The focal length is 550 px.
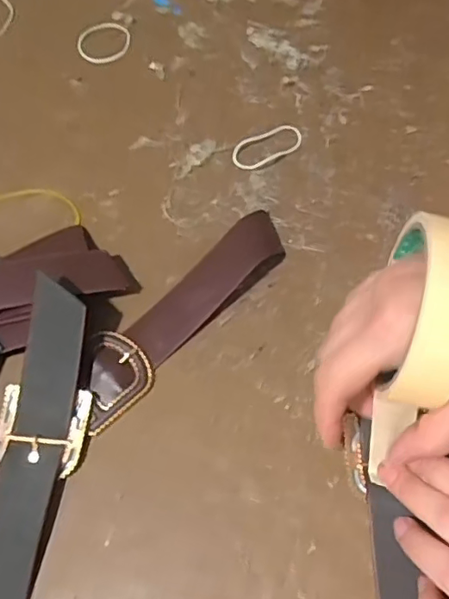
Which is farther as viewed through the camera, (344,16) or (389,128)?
(344,16)

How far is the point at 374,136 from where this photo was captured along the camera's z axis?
1.272ft

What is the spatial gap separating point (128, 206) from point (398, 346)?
0.221 meters

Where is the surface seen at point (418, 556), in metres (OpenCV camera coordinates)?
(0.088, 0.117, 0.229)

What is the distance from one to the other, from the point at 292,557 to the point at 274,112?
29.7cm

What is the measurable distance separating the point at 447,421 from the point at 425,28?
33.0cm

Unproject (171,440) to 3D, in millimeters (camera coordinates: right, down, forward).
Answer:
(-27, 77, 298)

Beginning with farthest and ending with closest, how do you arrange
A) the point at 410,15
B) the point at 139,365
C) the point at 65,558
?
1. the point at 410,15
2. the point at 139,365
3. the point at 65,558

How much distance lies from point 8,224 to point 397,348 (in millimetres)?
270

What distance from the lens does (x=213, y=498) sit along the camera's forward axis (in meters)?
0.280

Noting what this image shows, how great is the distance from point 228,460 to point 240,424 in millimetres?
21

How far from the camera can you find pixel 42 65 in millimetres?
448

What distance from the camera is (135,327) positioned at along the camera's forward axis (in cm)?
33.6

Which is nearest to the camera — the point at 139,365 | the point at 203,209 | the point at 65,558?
the point at 65,558

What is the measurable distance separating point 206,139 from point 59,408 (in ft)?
0.678

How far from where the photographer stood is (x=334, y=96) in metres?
0.405

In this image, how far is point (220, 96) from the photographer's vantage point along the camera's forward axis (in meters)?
0.417

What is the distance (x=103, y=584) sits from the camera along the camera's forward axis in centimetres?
27.1

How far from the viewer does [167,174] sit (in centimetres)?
38.6

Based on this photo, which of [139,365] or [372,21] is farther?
[372,21]

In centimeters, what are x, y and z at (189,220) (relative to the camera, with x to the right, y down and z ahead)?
(-2.0, -4.9, 36.9)

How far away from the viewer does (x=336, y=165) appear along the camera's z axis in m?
0.378

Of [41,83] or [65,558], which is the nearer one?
[65,558]
